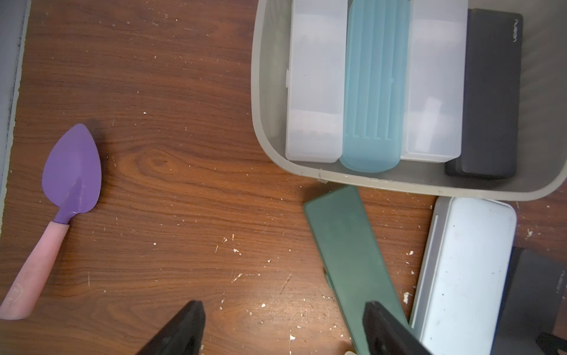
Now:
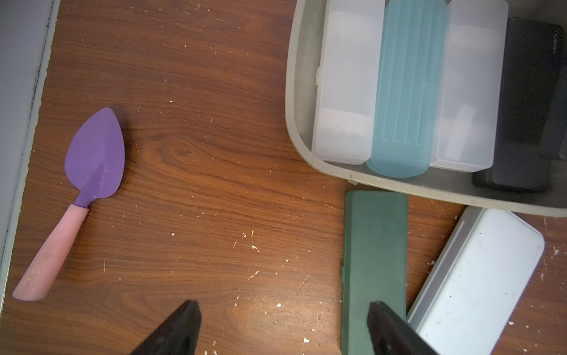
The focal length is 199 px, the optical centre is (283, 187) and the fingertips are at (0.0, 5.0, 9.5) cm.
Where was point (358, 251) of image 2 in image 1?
[328, 249]
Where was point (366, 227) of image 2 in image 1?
[329, 227]
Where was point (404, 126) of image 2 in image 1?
[374, 122]
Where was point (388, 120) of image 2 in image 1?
[357, 117]
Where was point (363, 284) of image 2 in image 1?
[343, 279]
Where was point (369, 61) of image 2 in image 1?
[336, 60]
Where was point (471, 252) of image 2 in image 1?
[450, 246]
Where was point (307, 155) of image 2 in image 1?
[276, 157]
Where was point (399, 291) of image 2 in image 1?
[385, 283]
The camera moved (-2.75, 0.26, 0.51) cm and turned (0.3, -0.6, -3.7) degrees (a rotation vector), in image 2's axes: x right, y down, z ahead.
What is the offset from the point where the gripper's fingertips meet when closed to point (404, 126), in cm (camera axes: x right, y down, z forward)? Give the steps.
In image 1: (374, 122)
Lens distortion: small
With the camera's turn undone = (374, 122) rotated by (-0.3, 0.6, 3.7) degrees = (380, 129)
Shift in x = 380 - 404 = -24 px
Pixels from centre = 380 - 283 = 97 px
Depth = (focal length * move right - pixels from centre * move ahead) / shift = (199 * (-2.75) - 97 * 0.51) / (-24) = (-547.25 - 49.47) / (-24) = -596.72 / (-24) = 24.9 cm
Right of the camera ≈ 15.2 cm
Down from the camera ≈ -7.1 cm
Offset = (right, down, depth) - fingertips = (15.2, -7.1, 24.9) - (0.0, 5.0, 9.5) = (15.2, -12.1, 15.4) cm
Is that point where the fingertips would close? no
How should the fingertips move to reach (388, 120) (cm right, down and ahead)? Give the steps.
In image 1: (357, 117)
Lens distortion: small
With the camera's turn undone = (357, 117) rotated by (-0.3, 0.6, 3.7) degrees = (364, 123)
Shift in x = 364 - 388 = -24 px
Pixels from centre = 364 - 283 = 81 px
Depth = (focal length * move right - pixels from centre * move ahead) / shift = (199 * (-2.75) - 81 * 0.51) / (-24) = (-547.25 - 41.31) / (-24) = -588.56 / (-24) = 24.5 cm
Right of the camera ≈ 12.9 cm
Down from the camera ≈ -7.7 cm
Offset = (right, down, depth) - fingertips = (12.9, -7.7, 24.5) - (0.0, 5.0, 9.5) = (12.9, -12.7, 15.0) cm
Is that point where the fingertips would close? no
